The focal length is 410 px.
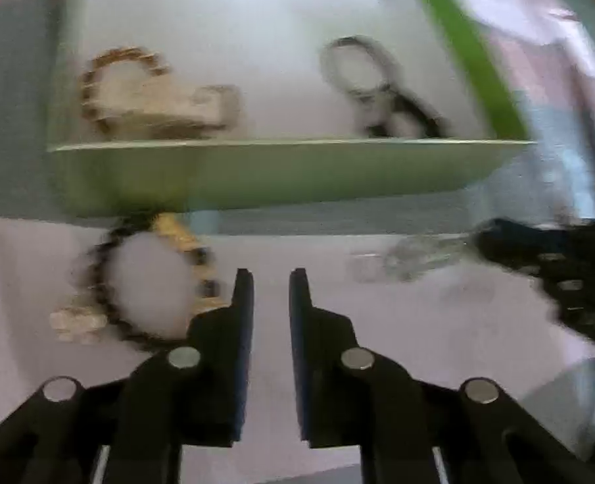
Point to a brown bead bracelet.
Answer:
(113, 83)

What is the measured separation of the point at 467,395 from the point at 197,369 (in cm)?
5.4

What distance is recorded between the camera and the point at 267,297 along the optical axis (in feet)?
0.677

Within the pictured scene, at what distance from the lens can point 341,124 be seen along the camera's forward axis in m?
0.258

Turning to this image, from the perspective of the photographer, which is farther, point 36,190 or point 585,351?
point 585,351

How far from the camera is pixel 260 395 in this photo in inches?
7.45

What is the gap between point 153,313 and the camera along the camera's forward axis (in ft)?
0.597

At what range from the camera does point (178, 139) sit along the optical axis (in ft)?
0.544

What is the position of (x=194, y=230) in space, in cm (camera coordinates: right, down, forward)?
(-5.2, -0.5, 20.2)

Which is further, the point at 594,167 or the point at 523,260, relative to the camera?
the point at 594,167

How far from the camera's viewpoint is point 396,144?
6.97 inches

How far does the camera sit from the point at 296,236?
0.223 metres

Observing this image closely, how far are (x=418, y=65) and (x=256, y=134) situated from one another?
17.4 centimetres

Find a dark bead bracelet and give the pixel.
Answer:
(138,294)

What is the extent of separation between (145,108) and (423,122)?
7.93 inches

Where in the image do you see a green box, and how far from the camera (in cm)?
(289, 170), 18.0 cm

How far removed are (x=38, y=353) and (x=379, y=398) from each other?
156 millimetres

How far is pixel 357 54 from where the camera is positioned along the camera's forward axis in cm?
28.8

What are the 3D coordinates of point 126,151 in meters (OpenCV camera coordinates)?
(-0.060, -0.030, 0.130)

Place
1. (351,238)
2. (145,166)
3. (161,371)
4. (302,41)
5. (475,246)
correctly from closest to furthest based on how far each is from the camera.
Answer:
1. (161,371)
2. (145,166)
3. (475,246)
4. (351,238)
5. (302,41)
